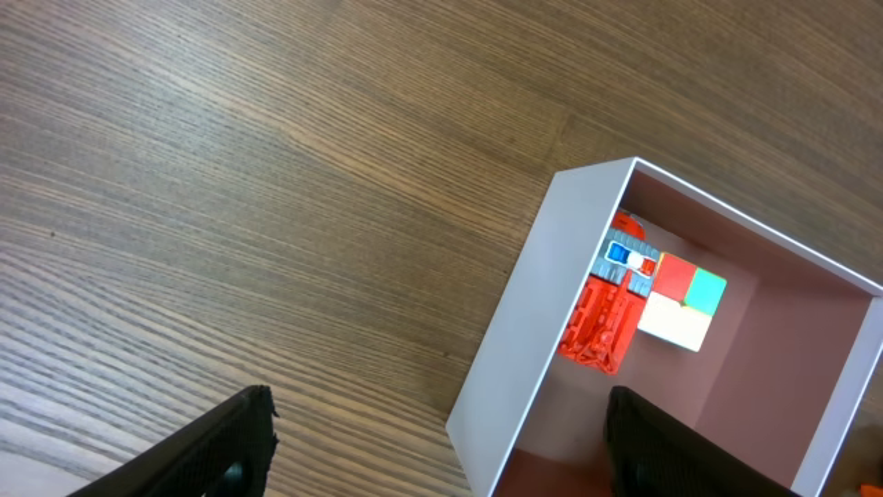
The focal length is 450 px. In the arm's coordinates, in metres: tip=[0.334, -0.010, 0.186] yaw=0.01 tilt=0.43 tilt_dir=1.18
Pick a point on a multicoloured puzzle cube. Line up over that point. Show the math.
Multicoloured puzzle cube: at (687, 289)
Where the gripper would land: (386, 283)
Offset right in the picture ≈ 0.179 m
Offset up in the picture ≈ 0.000 m
Picture right, in the arm's axes = (cos(yaw), sin(yaw)) = (cos(0.01), sin(0.01)) = (1.000, 0.010)
Picture up, in the arm's axes = (-sin(yaw), cos(yaw)) = (-0.010, 1.000)
Move = offset right · picture right + offset up · picture up = 0.179 · (1.000, 0.010) + 0.000 · (-0.010, 1.000) = (0.179, 0.002) m
Goal = tip + move = (0.334, -0.010) + (0.179, 0.002) = (0.513, -0.008) m
Length of the move = √(0.179² + 0.002²) = 0.179 m
Lined up before the move (within 0.02 m)? 0.179 ≥ 0.02, so no
